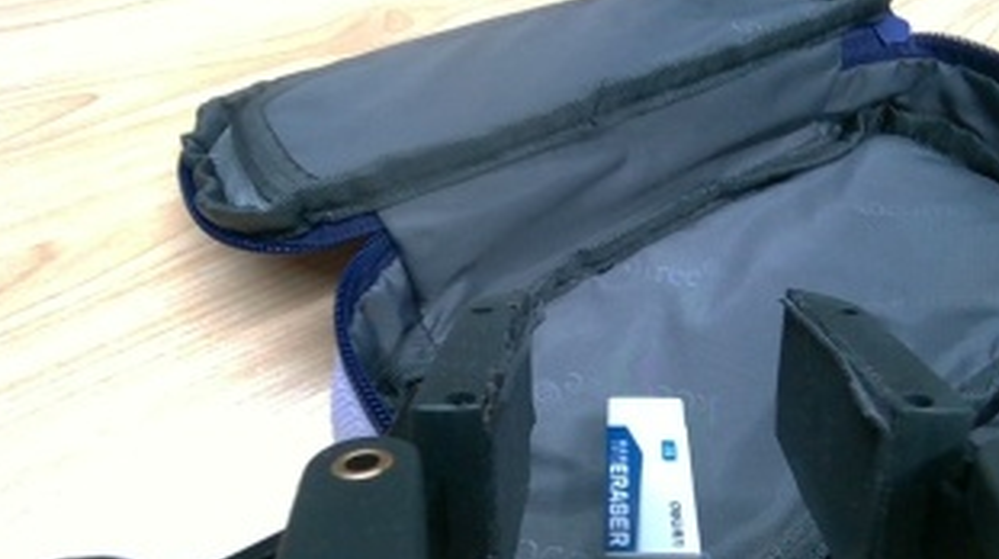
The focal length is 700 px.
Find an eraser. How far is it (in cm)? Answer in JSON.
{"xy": [650, 489], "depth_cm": 13.9}
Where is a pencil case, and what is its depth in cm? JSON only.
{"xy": [804, 245], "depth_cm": 20.6}
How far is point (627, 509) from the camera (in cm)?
13.6
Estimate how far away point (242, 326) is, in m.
0.183
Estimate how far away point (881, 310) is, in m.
0.191
